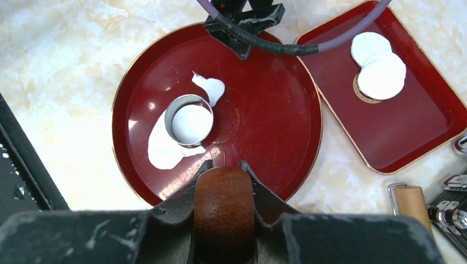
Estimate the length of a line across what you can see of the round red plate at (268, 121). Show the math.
Actual size ≈ 30.7 cm
Edge pixels: (112, 117), (320, 108)
Apparent size = √((320 − 112)² + (117 − 108)²) = 208 px
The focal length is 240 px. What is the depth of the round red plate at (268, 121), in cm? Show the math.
Depth = focal length × actual size / apparent size = 240 × 30.7 / 208 = 35.4 cm
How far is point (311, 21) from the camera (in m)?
0.388
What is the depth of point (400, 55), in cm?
37.2
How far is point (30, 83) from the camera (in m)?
0.387
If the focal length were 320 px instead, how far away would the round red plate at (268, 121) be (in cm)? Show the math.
Depth = focal length × actual size / apparent size = 320 × 30.7 / 208 = 47.2 cm
